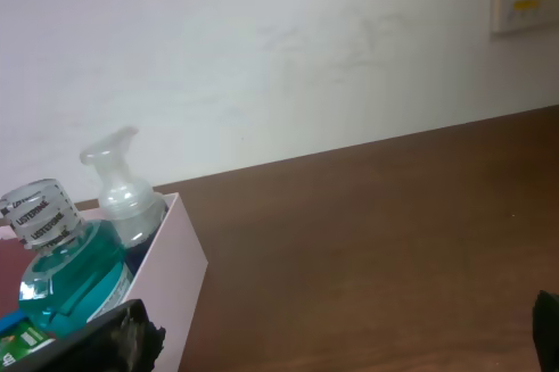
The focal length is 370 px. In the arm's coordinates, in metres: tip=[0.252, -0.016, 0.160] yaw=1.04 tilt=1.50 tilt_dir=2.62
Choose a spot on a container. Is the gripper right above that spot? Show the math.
Container: pixel (175, 266)
Where the gripper would land: below the image
Error right in the image ~ -0.161 m
Error up in the image ~ 0.191 m
Image right, in the arm's axes = (cos(yaw), sin(yaw)) = (cos(1.04), sin(1.04)) = (0.506, 0.862)
Image up, in the arm's axes = (-sin(yaw), cos(yaw)) = (-0.862, 0.506)
Move = error right * image right + error up * image up = -0.161 * (0.506, 0.862) + 0.191 * (-0.862, 0.506) = (-0.246, -0.042) m
Goal = tip + move = (0.252, -0.016) + (-0.246, -0.042) = (0.006, -0.058) m
Distance to move = sqrt((-0.246)**2 + (-0.042)**2) = 0.250 m
Lined up (within 0.02 m)? 0.250 >= 0.02, so no
